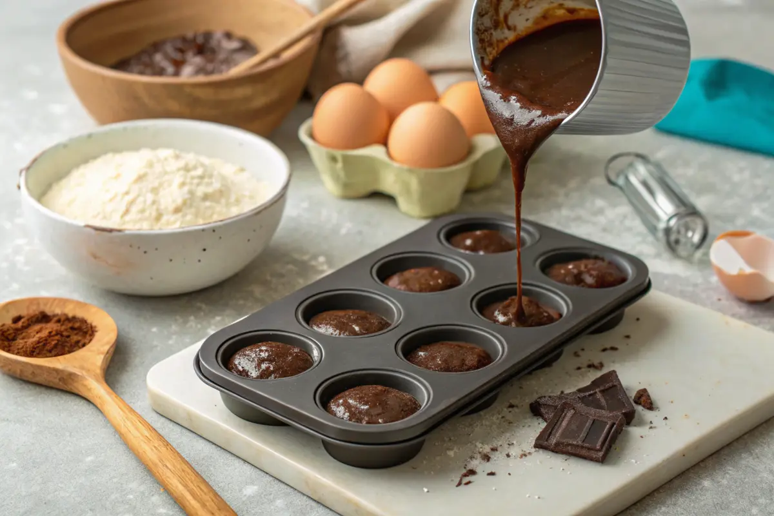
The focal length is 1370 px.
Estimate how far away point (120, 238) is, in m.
0.645
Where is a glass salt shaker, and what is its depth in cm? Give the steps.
Location: (658, 202)
Opposite edges: (615, 155), (699, 248)
Size in pixels = sqrt((699 - 615)**2 + (248 - 155)**2) = 125 px
Real size ~ 6.9 cm
Depth = focal length * real size / size in pixels = 1370 * 6.9 / 125 = 75.6 cm
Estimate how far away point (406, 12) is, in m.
0.873
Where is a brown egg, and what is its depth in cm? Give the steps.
Location: (427, 137)
Opposite edges: (389, 135), (469, 140)
Size in pixels = sqrt((469 - 389)**2 + (140 - 135)**2) = 80 px
Real size ~ 4.5 cm
Depth = focal length * real size / size in pixels = 1370 * 4.5 / 80 = 77.1 cm
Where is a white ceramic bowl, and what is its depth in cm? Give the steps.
Location: (156, 247)
Opposite edges: (26, 221), (284, 200)
Size in pixels = sqrt((284 - 26)**2 + (221 - 200)**2) = 259 px
Real size ~ 12.6 cm
Depth = focal length * real size / size in pixels = 1370 * 12.6 / 259 = 66.6 cm
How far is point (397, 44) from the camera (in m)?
0.899
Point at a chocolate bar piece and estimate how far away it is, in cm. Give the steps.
Location: (591, 398)
Opposite edges: (529, 404), (626, 395)
Size in pixels = sqrt((626 - 529)**2 + (404 - 395)**2) = 97 px
Real size ~ 4.2 cm
Depth = focal length * real size / size in pixels = 1370 * 4.2 / 97 = 59.3 cm
